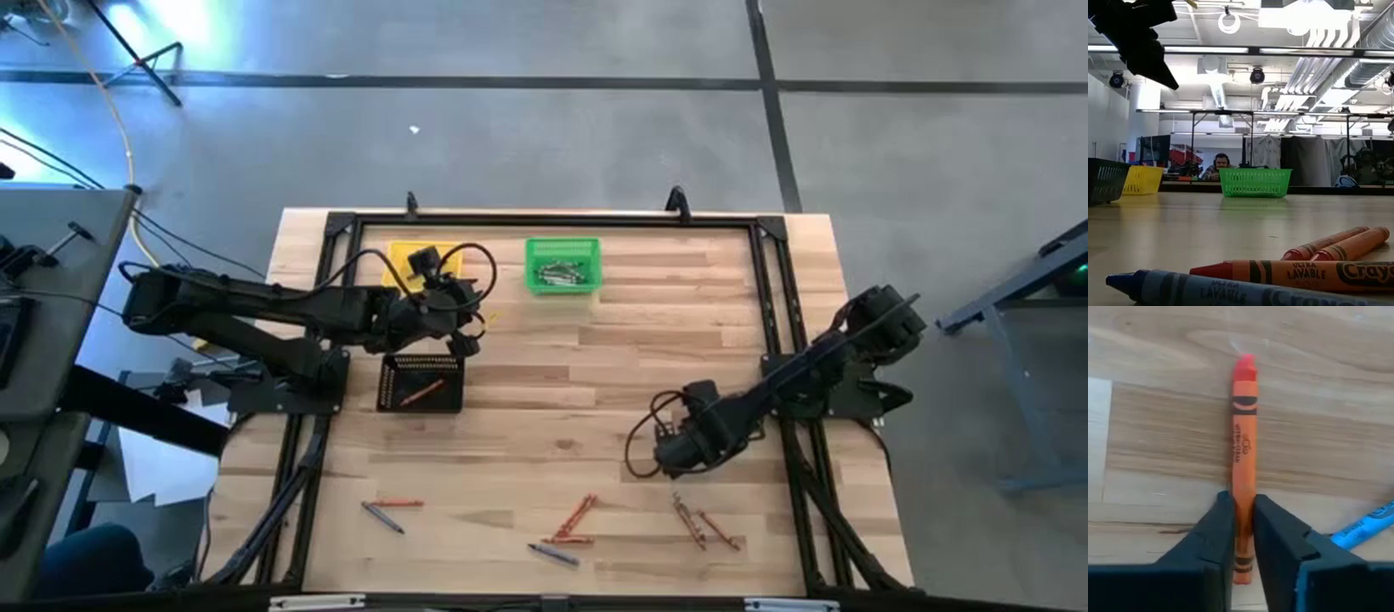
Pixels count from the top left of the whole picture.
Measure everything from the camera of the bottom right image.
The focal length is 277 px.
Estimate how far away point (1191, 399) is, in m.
0.10
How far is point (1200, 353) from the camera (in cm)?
9.7
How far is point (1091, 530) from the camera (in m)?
0.10
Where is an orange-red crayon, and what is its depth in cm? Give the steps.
Location: (1244, 433)
Edges: (1242, 584), (1245, 354)
Size in the image = sqrt((1245 - 1242)^2 + (584 - 354)^2) = 230 px
Physical size ≈ 8.7 cm
Depth = focal length * physical size / size in the image = 277 * 8.7 / 230 = 10.5 cm
